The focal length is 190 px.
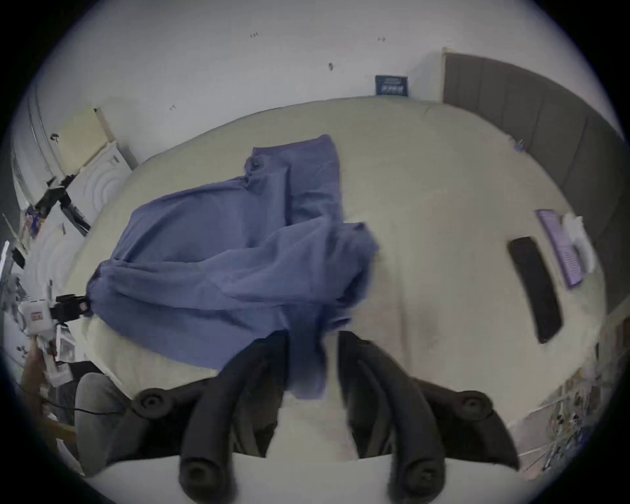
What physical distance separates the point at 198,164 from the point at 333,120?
42.1 cm

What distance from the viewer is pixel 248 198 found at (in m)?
0.303

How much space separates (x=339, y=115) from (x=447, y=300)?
0.585 metres

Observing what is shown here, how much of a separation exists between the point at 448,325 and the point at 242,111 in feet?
3.924

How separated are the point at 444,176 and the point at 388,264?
0.202 meters

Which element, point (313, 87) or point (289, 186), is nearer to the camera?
point (289, 186)

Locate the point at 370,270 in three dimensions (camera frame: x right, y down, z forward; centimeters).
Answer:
(5.5, 1.7, 17.7)

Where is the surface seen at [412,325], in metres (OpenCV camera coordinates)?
(0.088, 0.065, 0.145)

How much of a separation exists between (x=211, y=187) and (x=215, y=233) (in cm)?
13.3

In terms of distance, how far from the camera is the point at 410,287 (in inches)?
6.46

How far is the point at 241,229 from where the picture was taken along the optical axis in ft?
0.876

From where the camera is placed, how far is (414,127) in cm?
36.2

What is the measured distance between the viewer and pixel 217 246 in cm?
26.2

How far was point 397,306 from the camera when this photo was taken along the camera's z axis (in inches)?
6.19

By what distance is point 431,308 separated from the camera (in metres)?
0.149

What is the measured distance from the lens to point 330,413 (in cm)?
11.5

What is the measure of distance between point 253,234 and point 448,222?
0.865 ft

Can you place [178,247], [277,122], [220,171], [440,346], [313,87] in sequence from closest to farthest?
1. [440,346]
2. [178,247]
3. [220,171]
4. [277,122]
5. [313,87]

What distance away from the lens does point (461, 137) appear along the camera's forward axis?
307 mm

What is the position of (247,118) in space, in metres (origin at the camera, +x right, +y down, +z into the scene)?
(-0.331, -0.656, 0.726)

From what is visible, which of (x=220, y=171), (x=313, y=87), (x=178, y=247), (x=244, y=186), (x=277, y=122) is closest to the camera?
(x=178, y=247)

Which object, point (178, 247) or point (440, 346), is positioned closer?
point (440, 346)

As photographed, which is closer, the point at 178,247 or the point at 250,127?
the point at 178,247
